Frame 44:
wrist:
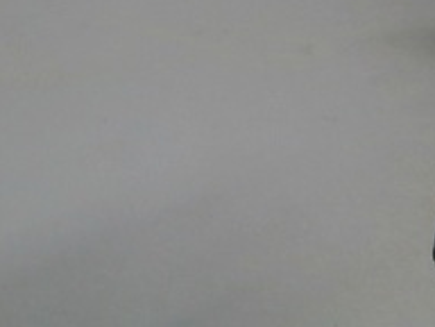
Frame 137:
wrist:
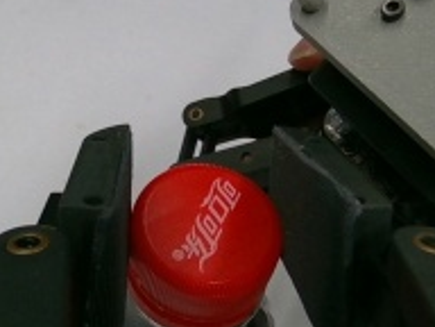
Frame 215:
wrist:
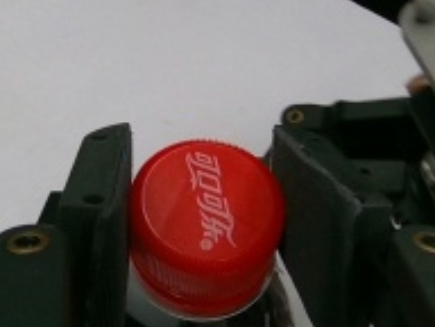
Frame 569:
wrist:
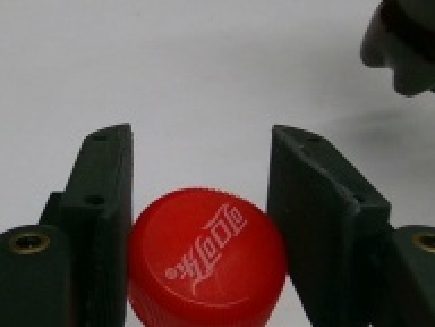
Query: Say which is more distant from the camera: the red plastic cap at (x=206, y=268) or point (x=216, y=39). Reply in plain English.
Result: Ranking the red plastic cap at (x=206, y=268) and point (x=216, y=39) by depth, the farther comes out as point (x=216, y=39).
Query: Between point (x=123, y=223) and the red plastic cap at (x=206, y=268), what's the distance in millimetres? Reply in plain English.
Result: Measured point to point, point (x=123, y=223) and the red plastic cap at (x=206, y=268) are 17 mm apart.
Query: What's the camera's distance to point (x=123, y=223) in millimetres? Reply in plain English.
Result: Along the camera's viewing axis, point (x=123, y=223) is 87 mm out.
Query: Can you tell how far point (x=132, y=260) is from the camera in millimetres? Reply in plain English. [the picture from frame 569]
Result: Looking through the camera, point (x=132, y=260) is about 89 mm away.
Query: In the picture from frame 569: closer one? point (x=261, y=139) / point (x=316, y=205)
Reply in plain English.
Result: When point (x=261, y=139) and point (x=316, y=205) are compared by distance to the camera, the closer is point (x=316, y=205).
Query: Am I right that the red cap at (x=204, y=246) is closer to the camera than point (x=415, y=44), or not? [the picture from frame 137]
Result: Yes
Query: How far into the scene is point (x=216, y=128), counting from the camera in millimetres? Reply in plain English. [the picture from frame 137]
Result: Point (x=216, y=128) is at a depth of 185 mm.
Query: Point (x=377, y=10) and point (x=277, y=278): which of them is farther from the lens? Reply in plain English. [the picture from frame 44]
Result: Of point (x=377, y=10) and point (x=277, y=278), the one with the larger depth is point (x=377, y=10).
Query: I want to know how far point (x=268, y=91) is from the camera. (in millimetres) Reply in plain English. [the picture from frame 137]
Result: In camera coordinates, point (x=268, y=91) has a depth of 179 mm.
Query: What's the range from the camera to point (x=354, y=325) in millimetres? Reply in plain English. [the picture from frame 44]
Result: The distance between the camera and point (x=354, y=325) comes out to 234 mm.
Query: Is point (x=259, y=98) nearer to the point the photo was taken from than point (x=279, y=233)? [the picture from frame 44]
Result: No
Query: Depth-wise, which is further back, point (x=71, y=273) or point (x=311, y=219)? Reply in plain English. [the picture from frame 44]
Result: In terms of distance to the camera, between point (x=71, y=273) and point (x=311, y=219) the larger belongs to point (x=311, y=219).
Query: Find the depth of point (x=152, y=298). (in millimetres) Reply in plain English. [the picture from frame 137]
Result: Looking through the camera, point (x=152, y=298) is about 90 mm away.
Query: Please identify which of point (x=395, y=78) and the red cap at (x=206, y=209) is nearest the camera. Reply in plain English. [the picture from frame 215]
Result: From the camera's viewpoint, the closer of point (x=395, y=78) and the red cap at (x=206, y=209) is the red cap at (x=206, y=209).
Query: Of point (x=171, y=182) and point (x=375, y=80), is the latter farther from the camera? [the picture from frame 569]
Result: Yes
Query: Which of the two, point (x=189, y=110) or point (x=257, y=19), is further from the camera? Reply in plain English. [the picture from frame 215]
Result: Between point (x=189, y=110) and point (x=257, y=19), the one lying at greater depth is point (x=257, y=19).
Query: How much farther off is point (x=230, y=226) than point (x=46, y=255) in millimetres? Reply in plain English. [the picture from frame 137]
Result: Taking point (x=46, y=255) as the reference, point (x=230, y=226) is farther away by 26 mm.
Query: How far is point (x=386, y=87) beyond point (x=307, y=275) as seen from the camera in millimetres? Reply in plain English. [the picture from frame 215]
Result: Point (x=386, y=87) is farther from the camera than point (x=307, y=275) by 322 mm.
